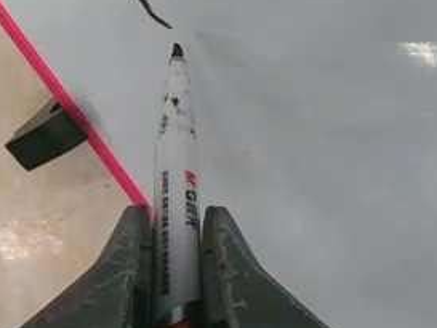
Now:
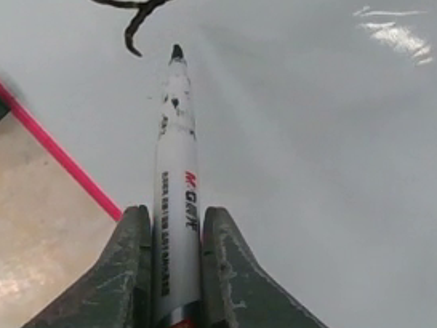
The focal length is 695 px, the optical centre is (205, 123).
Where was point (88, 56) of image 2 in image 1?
hidden
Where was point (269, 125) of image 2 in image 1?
[375, 204]
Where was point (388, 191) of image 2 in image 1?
out of view
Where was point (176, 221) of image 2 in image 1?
on the gripper
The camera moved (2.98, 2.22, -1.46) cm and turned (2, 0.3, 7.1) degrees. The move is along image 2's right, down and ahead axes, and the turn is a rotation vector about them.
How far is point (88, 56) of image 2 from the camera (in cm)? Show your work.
Same point in image 1: hidden, so can't triangulate
Estimated depth ≈ 22.3 cm
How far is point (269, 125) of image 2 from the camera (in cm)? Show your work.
Same point in image 1: (375, 204)
Lens distortion: small
Corrected for the turn = (375, 204) rotated by (-2, -0.3, -7.1) degrees = (382, 207)
Shift in x = 382 - 269 = 113 px
Pixels from centre = 382 - 205 = 177 px
Depth = (focal length × move right - pixels from centre × move ahead) / shift = (695 × 2.98 - 177 × (-1.46)) / 113 = (2071.1 - (-258.42)) / 113 = 2329.52 / 113 = 20.6 cm
